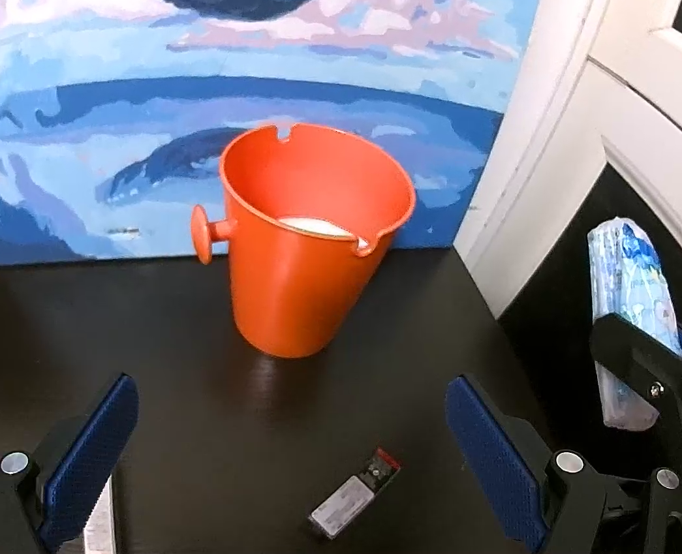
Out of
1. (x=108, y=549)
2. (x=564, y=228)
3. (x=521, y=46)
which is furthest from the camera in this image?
(x=564, y=228)

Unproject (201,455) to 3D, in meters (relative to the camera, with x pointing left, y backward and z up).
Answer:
(0.091, -0.240, -0.121)

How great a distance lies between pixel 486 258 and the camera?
53.4cm

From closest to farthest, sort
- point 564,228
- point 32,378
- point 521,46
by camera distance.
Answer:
1. point 32,378
2. point 521,46
3. point 564,228

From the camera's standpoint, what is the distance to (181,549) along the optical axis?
0.636ft

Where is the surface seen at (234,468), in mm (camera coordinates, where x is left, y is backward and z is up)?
(69, -241, -129)

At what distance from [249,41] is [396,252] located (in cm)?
25.9

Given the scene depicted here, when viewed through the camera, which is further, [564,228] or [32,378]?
[564,228]

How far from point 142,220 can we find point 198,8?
0.18m

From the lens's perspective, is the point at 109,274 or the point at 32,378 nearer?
the point at 32,378

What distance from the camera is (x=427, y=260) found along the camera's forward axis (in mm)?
428

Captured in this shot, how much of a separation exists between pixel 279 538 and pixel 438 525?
0.11m

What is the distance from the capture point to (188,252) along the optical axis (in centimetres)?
34.7

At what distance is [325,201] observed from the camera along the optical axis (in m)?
0.31

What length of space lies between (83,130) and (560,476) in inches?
12.89

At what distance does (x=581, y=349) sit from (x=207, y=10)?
1.547 feet

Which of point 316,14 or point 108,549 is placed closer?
point 108,549

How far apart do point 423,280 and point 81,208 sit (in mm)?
330

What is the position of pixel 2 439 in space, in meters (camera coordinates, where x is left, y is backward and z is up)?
(0.239, -0.194, -0.120)

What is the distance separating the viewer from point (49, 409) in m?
0.22

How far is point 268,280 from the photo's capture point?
0.24 meters

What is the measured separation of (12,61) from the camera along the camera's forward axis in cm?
17.9

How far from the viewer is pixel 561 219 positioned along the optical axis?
405 mm
